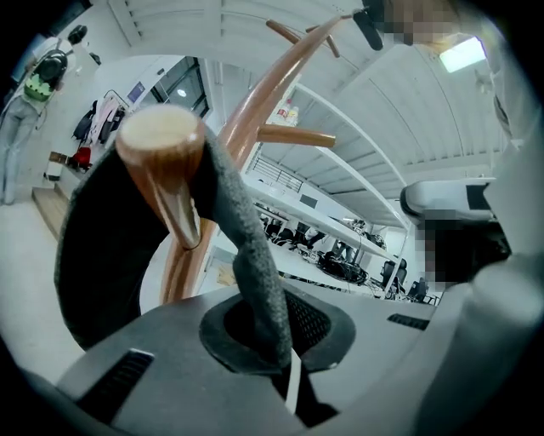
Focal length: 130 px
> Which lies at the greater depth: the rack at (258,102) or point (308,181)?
point (308,181)
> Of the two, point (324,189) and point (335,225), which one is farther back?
point (324,189)
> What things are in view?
There's a wooden stand with pegs, a dark grey fabric item, white metal framing, hanging clothes, a ceiling light and people.
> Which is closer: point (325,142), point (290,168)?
point (325,142)
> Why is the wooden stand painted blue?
It isn't blue; the stand is a brown wood colour.
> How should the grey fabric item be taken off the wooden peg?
Grip the fabric gently and lift it up over the peg's end before pulling it away, so the stand doesn't tip.
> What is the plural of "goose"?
The plural of "goose" is "geese".
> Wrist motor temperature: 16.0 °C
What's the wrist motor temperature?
The wrist motor temperature is 16.0 °C.
